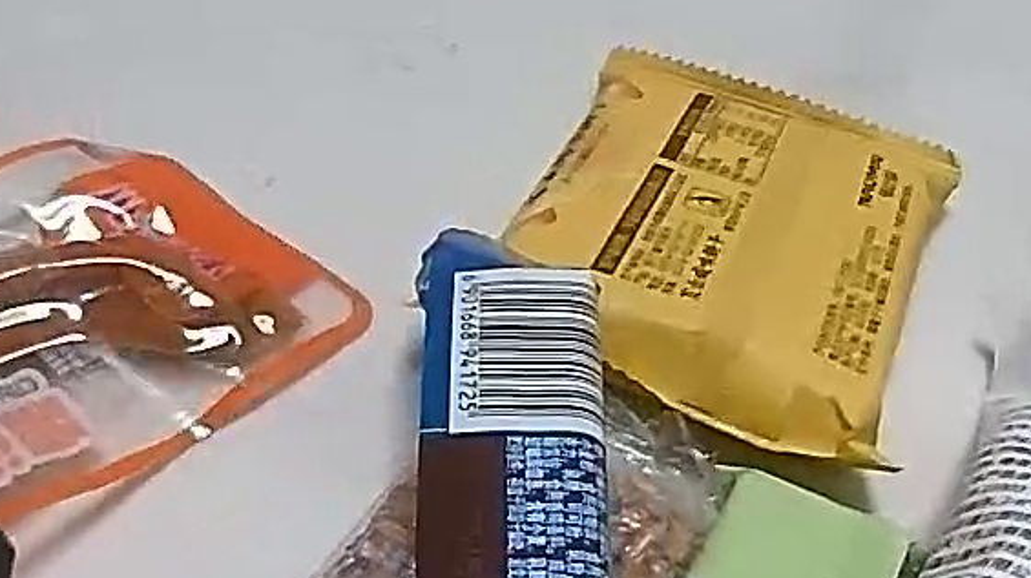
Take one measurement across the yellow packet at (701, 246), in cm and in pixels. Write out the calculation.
True size ≈ 6.9 cm
Endpoints: (534, 189), (905, 316)
Apparent size = √((905 − 534)² + (316 − 189)²) = 392 px
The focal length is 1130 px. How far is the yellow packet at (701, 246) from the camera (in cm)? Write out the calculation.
Distance = focal length × true size / apparent size = 1130 × 6.9 / 392 = 19.9 cm
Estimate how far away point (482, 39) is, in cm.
26.8
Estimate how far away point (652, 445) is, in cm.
17.3
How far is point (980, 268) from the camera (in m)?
0.22
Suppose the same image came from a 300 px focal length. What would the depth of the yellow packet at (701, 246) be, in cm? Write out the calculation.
Distance = focal length × true size / apparent size = 300 × 6.9 / 392 = 5.3 cm
